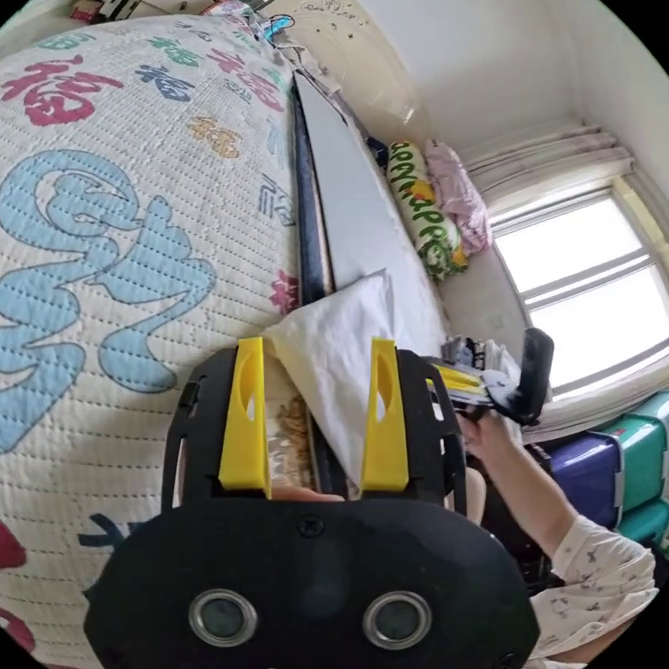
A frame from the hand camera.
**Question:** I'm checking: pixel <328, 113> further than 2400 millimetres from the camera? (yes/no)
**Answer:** No.

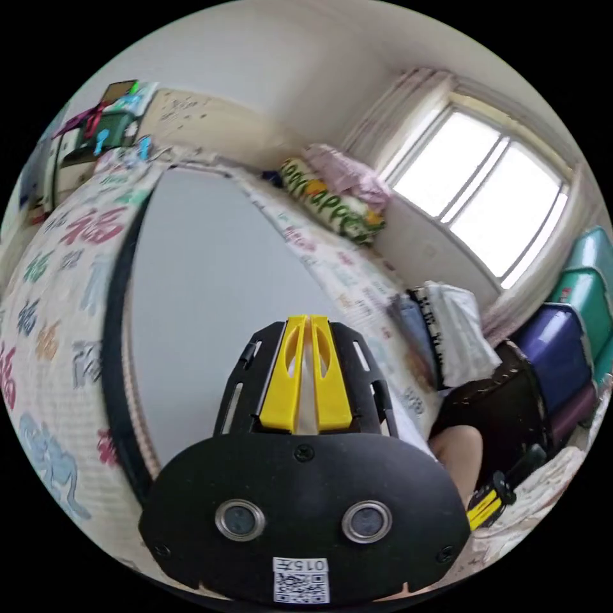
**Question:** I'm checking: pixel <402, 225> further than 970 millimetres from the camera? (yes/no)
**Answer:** Yes.

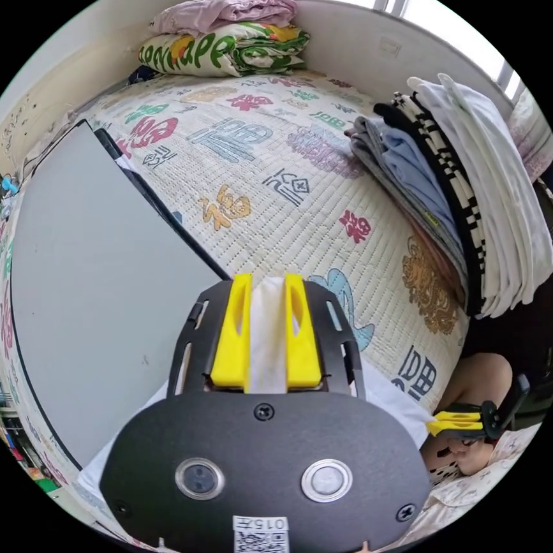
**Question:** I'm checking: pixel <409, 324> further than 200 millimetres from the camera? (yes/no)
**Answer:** Yes.

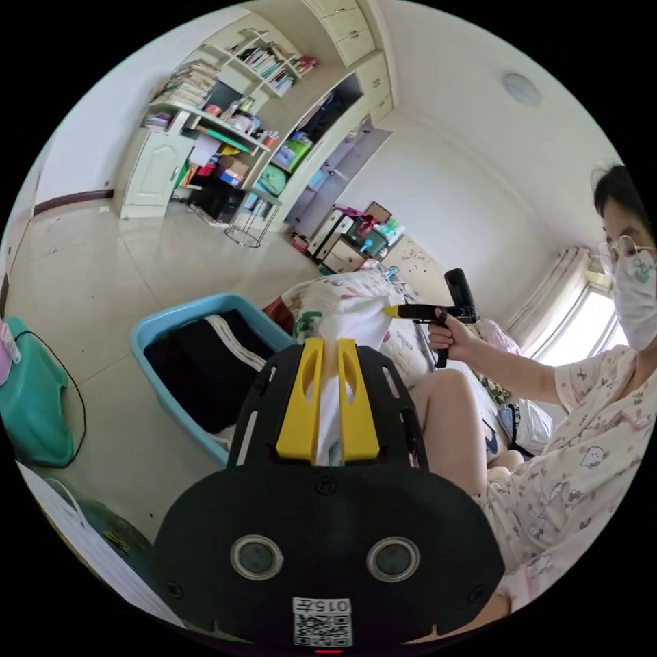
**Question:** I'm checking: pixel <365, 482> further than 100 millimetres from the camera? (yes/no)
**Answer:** No.

